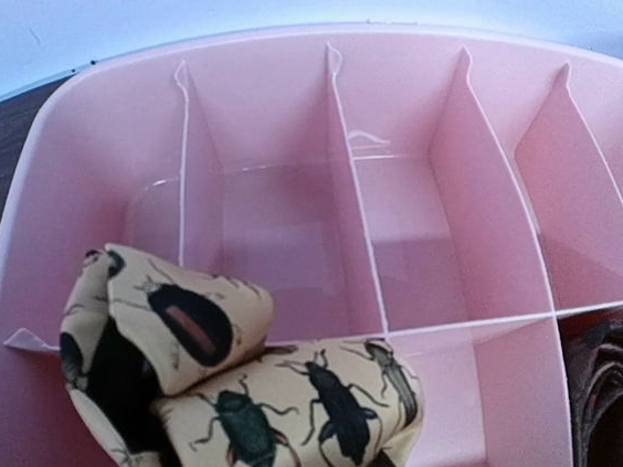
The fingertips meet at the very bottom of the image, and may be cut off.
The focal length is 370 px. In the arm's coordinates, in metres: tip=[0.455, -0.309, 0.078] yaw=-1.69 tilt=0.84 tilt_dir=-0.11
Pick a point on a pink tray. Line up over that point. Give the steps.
Pink tray: at (413, 182)
Where the gripper would land: (286, 451)
Offset right in the picture ≈ 0.070 m
Offset up in the picture ≈ 0.132 m
Picture right, in the arm's axes = (cos(yaw), sin(yaw)) = (cos(-1.69), sin(-1.69)) = (-0.119, -0.993)
Picture up, in the arm's axes = (-sin(yaw), cos(yaw)) = (0.993, -0.119)
Move = offset right * picture right + offset up * picture up = 0.070 * (-0.119, -0.993) + 0.132 * (0.993, -0.119) = (0.123, -0.085) m
Goal = tip + move = (0.455, -0.309) + (0.123, -0.085) = (0.578, -0.394) m
Distance to move = sqrt(0.123^2 + (-0.085)^2) = 0.150 m
Lined up already (within 0.02 m)? 0.150 >= 0.02, so no
